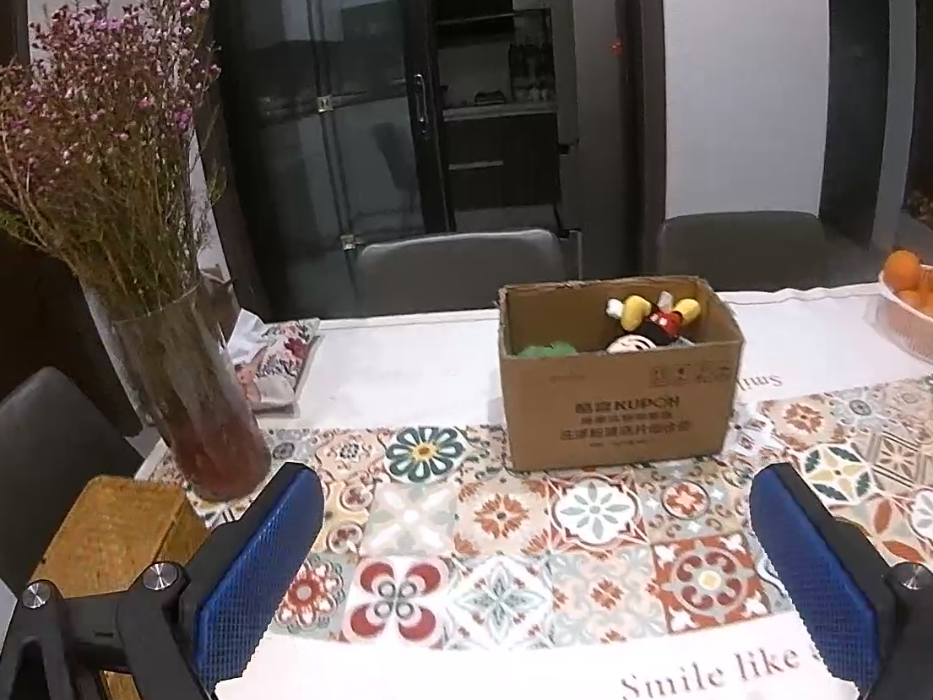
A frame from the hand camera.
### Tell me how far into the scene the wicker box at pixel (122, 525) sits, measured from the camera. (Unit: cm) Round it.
35cm

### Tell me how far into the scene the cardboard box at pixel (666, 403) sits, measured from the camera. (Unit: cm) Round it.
49cm

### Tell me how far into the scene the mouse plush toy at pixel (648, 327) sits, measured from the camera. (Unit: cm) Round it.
56cm

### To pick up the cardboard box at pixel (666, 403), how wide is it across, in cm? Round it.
23cm

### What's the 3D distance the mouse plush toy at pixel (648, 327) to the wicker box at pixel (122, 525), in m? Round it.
0.59m

